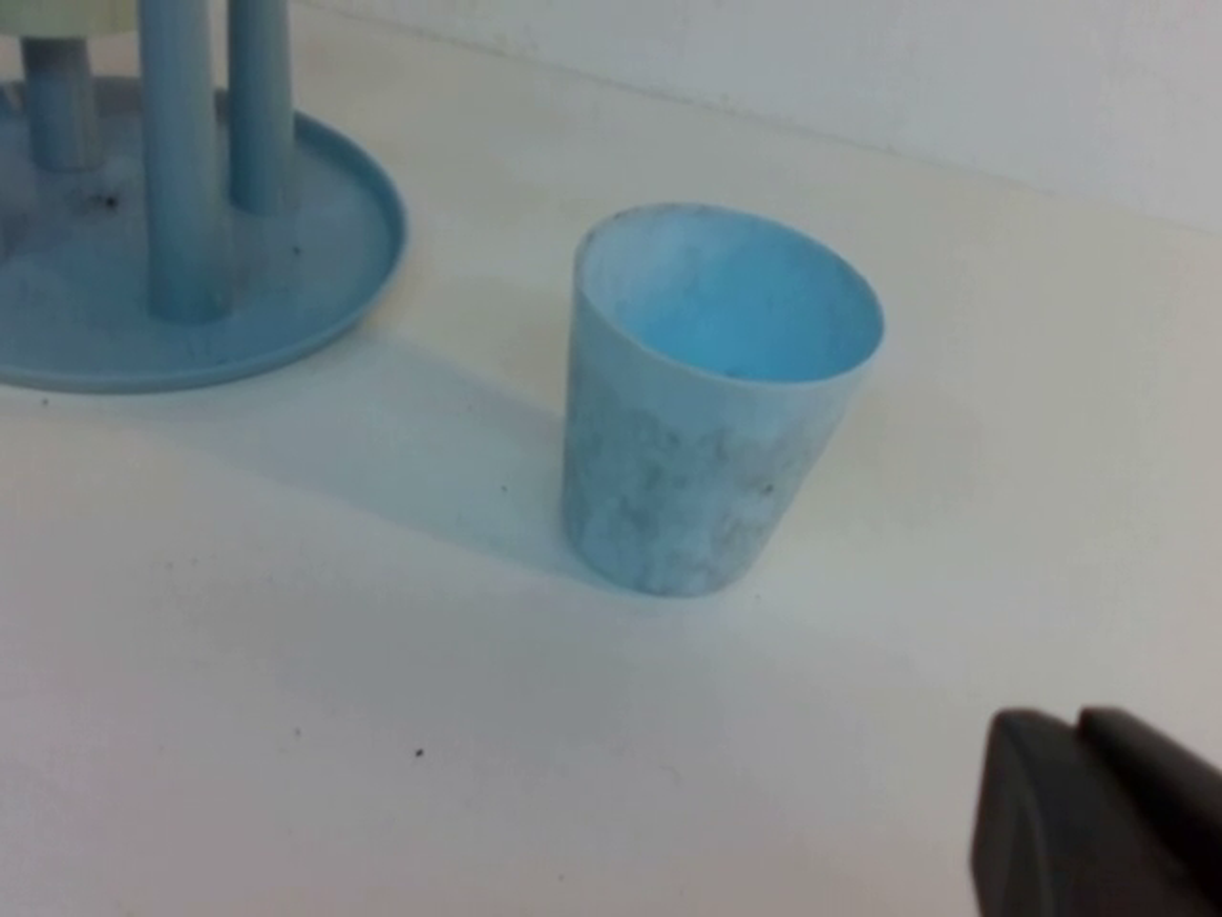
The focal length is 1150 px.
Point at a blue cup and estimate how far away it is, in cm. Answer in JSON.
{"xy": [707, 392], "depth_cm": 26.3}
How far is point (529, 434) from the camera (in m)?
0.370
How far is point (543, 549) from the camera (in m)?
0.335
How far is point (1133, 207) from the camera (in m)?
0.582
